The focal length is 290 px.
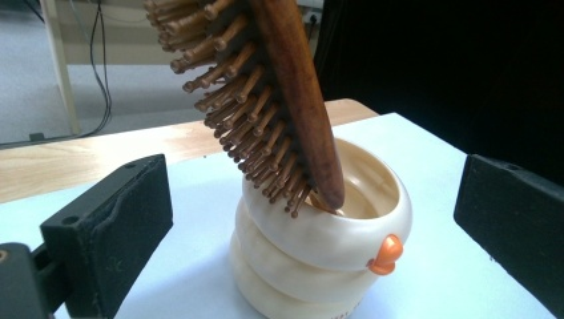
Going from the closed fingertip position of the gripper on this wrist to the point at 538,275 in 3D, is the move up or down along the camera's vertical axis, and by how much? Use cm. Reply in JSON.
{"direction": "down", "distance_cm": 2.1}

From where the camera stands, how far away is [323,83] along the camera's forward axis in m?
1.479

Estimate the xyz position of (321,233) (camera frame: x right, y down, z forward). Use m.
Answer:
(0.019, 0.035, 0.135)

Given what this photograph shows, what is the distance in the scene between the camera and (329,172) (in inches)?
4.23

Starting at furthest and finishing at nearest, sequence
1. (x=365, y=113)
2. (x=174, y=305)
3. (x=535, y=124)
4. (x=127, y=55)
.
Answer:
(x=127, y=55) → (x=535, y=124) → (x=365, y=113) → (x=174, y=305)

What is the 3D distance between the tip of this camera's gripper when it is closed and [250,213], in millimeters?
57

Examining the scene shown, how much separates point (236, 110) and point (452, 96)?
1.151 metres

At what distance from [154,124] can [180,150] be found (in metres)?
1.270

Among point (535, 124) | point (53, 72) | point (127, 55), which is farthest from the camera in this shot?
point (53, 72)

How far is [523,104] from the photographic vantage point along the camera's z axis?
33.87 inches

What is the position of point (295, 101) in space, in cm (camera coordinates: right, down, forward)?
(0.5, -1.7, 8.8)

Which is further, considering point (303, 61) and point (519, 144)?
point (519, 144)

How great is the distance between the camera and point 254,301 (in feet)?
0.590

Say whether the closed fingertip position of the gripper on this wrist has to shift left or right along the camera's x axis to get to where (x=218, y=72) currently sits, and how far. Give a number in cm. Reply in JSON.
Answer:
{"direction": "left", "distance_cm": 2.8}

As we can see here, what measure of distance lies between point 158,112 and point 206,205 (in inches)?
58.84

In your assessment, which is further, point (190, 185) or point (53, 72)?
point (53, 72)

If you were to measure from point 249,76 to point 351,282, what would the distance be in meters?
0.124

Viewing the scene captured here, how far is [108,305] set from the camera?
64mm

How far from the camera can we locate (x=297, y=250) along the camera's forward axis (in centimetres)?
14.3

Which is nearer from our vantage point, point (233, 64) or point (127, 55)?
point (233, 64)

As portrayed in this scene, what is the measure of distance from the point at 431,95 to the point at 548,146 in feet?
1.281

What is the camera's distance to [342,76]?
1.440 metres

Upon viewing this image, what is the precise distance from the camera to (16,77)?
166.2 centimetres

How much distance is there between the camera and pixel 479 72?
942mm

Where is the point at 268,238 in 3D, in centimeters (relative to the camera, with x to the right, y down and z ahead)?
(-0.7, 4.3, 15.3)

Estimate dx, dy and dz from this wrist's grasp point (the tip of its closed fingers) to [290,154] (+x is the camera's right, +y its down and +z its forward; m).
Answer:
(-0.007, -0.008, -0.003)

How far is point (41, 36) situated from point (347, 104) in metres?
2.707
